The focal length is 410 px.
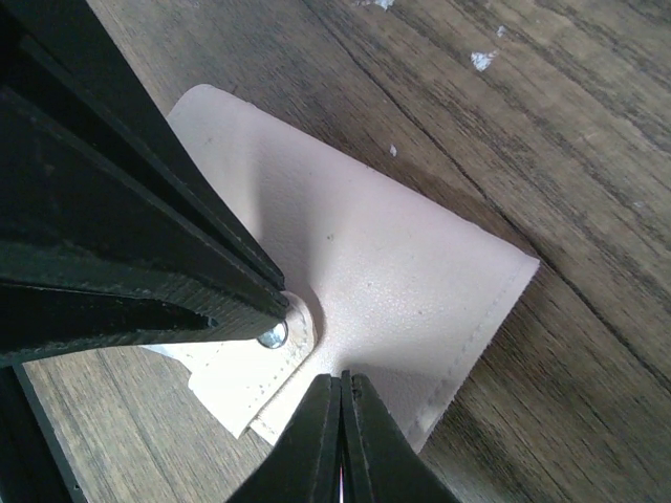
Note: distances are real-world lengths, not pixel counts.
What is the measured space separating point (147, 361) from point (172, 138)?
100mm

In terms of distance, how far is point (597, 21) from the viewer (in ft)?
0.30

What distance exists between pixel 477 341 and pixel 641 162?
0.174 feet

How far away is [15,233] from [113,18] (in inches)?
6.02

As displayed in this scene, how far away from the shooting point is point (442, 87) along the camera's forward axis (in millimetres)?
105

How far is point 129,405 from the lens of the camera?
14.7 centimetres

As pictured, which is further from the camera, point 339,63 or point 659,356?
point 339,63

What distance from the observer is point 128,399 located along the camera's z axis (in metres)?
0.15

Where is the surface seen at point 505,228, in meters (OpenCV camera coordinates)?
(0.042, -0.005, 0.098)

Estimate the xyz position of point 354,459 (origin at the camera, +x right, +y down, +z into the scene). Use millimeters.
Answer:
(3, 32, 62)

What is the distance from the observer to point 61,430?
0.529 ft

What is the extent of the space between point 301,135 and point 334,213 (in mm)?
25

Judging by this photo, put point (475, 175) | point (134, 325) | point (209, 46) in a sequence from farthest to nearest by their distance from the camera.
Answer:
point (209, 46) → point (475, 175) → point (134, 325)

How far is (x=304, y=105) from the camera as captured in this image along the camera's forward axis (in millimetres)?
121

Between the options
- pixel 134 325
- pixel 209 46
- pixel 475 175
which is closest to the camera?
pixel 134 325

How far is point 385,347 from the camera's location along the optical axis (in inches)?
3.61

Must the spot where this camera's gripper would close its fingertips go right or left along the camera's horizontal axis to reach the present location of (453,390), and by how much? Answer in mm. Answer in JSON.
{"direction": "right", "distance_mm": 24}

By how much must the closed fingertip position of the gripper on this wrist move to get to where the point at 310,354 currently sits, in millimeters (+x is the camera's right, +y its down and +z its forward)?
(-7, -9, 4)

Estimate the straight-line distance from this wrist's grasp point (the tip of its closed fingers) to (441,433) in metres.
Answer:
0.03

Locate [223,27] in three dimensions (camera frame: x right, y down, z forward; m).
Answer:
(-0.036, -0.074, 0.134)

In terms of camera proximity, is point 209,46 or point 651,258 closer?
point 651,258

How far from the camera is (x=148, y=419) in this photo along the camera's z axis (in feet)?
0.47

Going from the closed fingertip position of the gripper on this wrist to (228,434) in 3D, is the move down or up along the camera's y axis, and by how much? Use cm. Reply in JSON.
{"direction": "down", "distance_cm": 2.4}

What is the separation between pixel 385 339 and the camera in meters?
0.09

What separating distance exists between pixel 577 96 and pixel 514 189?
2.5 centimetres

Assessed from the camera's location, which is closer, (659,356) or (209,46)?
(659,356)

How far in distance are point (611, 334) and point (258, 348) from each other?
0.269ft
